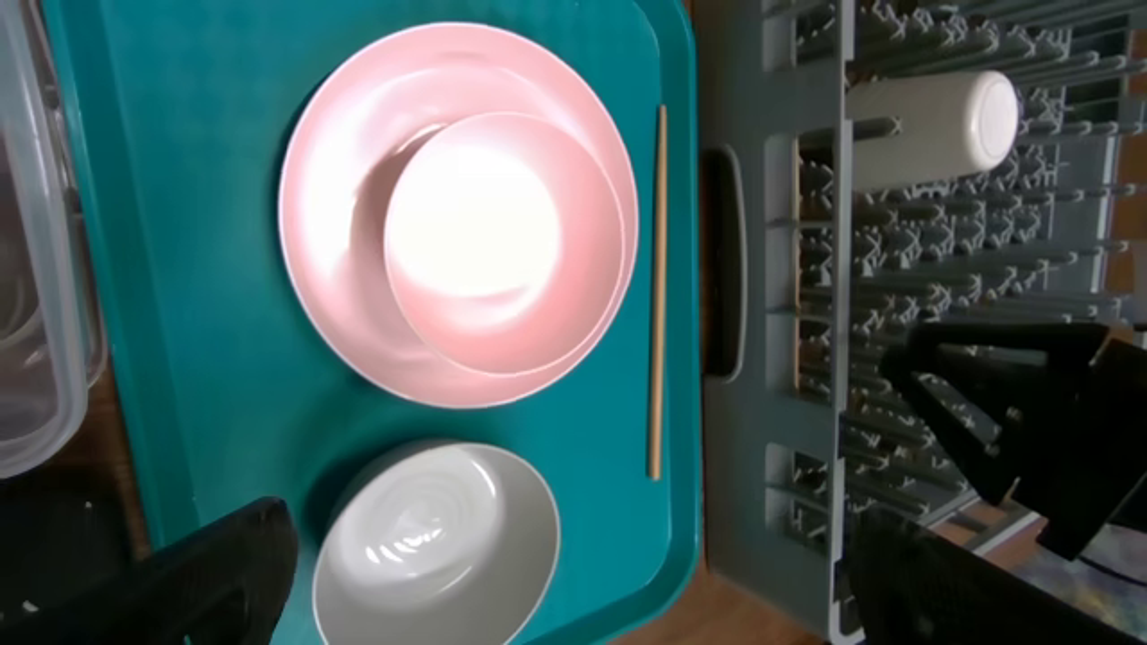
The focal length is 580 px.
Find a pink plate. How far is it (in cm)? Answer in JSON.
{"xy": [443, 72], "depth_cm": 28.1}
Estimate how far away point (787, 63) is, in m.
0.325
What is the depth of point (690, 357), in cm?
38.4
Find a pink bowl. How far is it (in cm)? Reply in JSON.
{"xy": [504, 233], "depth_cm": 31.0}
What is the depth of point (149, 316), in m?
0.238
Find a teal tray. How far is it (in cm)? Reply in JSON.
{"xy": [192, 74], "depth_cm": 23.8}
